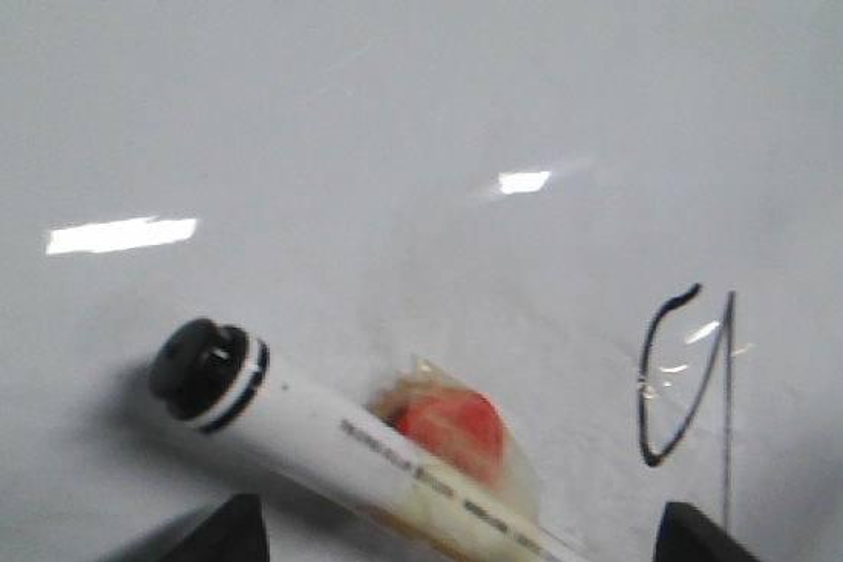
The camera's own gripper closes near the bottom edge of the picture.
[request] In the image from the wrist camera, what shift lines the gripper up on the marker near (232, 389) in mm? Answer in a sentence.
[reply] The offset is 31 mm left and 30 mm up.
